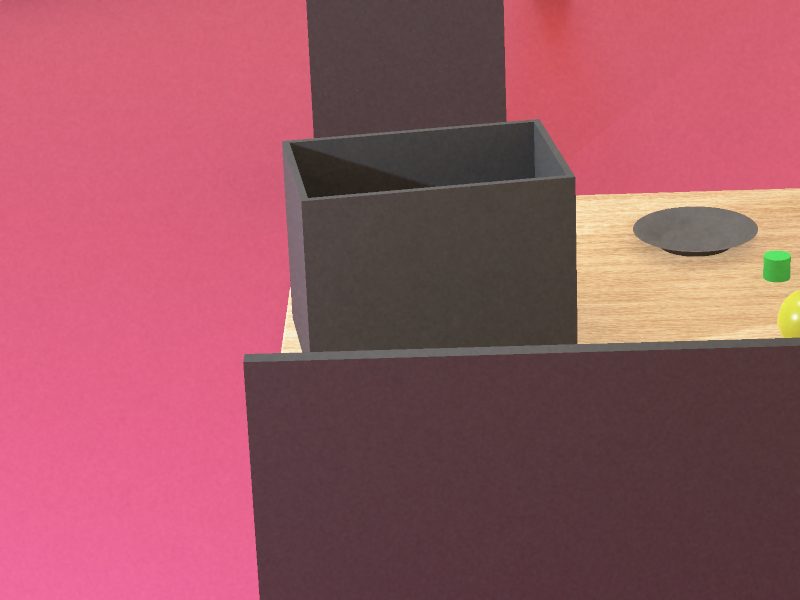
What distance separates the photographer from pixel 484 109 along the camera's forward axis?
16.147 ft

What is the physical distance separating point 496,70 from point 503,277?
6.958ft

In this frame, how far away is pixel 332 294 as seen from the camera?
278.9cm

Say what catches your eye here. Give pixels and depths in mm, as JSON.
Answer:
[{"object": "plate", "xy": [695, 230], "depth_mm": 3206}]

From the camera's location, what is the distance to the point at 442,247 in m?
2.787

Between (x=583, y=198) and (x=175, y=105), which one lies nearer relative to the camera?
(x=583, y=198)

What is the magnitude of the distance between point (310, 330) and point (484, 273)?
0.659 feet

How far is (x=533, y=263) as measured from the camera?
110.65 inches

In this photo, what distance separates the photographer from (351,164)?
294.0 centimetres

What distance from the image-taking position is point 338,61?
16.037ft

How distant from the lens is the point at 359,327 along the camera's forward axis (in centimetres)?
280.9

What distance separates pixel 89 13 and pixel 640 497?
3998 millimetres

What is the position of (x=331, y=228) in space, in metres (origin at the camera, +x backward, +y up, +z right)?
(-2.760, 0.077, -0.074)

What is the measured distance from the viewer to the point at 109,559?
3.744 m

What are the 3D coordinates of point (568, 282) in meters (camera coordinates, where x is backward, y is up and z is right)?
(-2.826, 0.019, 0.186)

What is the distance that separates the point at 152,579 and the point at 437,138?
1026mm

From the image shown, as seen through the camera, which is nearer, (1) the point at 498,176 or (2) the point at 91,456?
(1) the point at 498,176

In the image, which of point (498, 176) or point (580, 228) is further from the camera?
point (580, 228)
